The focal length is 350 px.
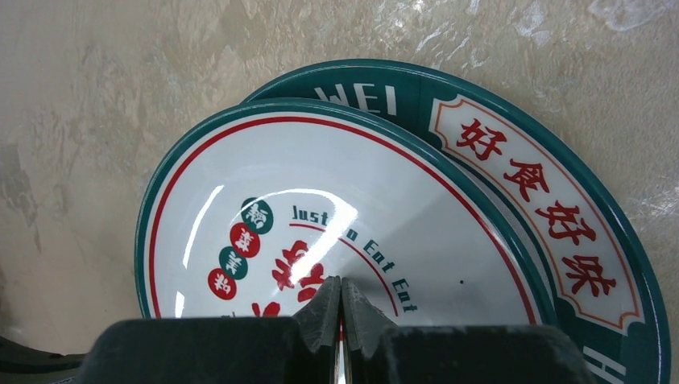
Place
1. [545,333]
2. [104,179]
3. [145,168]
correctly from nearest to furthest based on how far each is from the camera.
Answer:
[545,333], [145,168], [104,179]

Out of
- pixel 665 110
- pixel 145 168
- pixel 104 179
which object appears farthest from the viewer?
pixel 104 179

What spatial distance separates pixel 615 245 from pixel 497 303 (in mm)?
40

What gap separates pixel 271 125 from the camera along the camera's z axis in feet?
0.451

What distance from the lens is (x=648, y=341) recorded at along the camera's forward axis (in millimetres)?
101

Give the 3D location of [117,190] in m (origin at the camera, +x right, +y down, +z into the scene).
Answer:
(-0.166, -0.001, 0.262)

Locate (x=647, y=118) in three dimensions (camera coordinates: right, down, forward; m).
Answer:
(0.091, -0.022, 0.100)

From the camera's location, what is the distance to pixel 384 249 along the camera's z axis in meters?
0.139

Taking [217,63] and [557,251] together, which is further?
[217,63]

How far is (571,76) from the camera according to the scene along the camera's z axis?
0.352 feet

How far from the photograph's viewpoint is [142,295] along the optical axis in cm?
19.2

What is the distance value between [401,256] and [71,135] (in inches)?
11.08

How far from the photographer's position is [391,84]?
0.117m

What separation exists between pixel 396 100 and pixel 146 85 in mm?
169

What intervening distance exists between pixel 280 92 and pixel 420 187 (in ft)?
0.219

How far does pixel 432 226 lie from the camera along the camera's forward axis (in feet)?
0.406

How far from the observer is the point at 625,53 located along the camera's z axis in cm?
10.0

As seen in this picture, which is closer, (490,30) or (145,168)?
(490,30)

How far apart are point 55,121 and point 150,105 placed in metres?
0.130

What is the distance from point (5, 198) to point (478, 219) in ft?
1.610

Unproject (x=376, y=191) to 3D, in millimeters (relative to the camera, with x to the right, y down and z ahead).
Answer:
(14, 0, 131)

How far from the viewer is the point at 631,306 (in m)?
0.102
